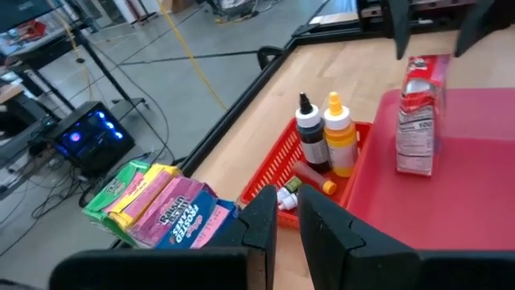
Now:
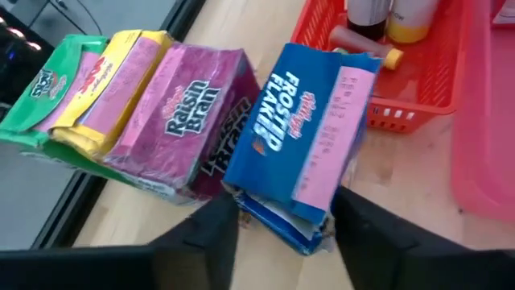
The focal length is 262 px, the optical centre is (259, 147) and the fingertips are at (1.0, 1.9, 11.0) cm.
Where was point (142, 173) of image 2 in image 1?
[142, 240]
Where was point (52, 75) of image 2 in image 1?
[118, 182]
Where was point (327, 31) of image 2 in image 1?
[294, 163]
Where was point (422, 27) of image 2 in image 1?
[347, 169]
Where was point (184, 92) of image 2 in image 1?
[173, 201]
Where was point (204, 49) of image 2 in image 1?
[189, 180]
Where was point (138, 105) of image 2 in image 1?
[151, 205]
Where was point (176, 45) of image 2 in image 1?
[177, 176]
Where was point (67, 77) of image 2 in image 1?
[125, 184]
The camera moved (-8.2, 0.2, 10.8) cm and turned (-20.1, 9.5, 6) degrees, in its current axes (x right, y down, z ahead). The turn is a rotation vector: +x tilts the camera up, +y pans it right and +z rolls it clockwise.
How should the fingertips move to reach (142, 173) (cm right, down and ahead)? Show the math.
Same point in image 1: (142, 240)
Lens distortion: small
With the camera's turn undone = (142, 240) rotated by (20.1, -9.5, -6) degrees = (102, 162)
Shift in x = 102 − 142 = -40 px
Pixels from centre = 102 − 259 = -157 px
Depth = (focal length × move right − pixels from centre × move ahead) ÷ shift = (262 × (-8.2) − (-157) × 10.8) ÷ (-40) = (-2148.4 − (-1695.6)) ÷ (-40) = -452.8 ÷ (-40) = 11.3 cm
Right of the camera = (x − centre x) × depth ÷ focal length = (142 − 259) × 11.3 ÷ 262 = -5.0 cm
Down from the camera = (y − centre y) × depth ÷ focal length = (173 − 147) × 11.3 ÷ 262 = 1.1 cm
From the fingertips = (right, down, depth) − fingertips = (-5.0, 1.1, 11.3) − (1.0, 1.9, 11.0) = (-6.0, -0.8, 0.3) cm
Between the fingers? no
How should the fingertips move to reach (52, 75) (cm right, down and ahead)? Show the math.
Same point in image 1: (118, 182)
Lens distortion: small
With the camera's turn undone = (118, 182) rotated by (20.1, -9.5, -6) degrees = (55, 107)
Shift in y = 107 − 75 = 32 px
Pixels from centre = 107 − 147 = -40 px
Depth = (focal length × move down − pixels from centre × move ahead) ÷ shift = (262 × 0.2 − (-40) × 10.8) ÷ 32 = (52.4 − (-432)) ÷ 32 = 484.4 ÷ 32 = 15.1 cm
Right of the camera ≈ -12.1 cm
Down from the camera ≈ -4.2 cm
From the fingertips = (right, down, depth) − fingertips = (-12.1, -4.2, 15.1) − (1.0, 1.9, 11.0) = (-13.1, -6.1, 4.1) cm
Between the fingers? no
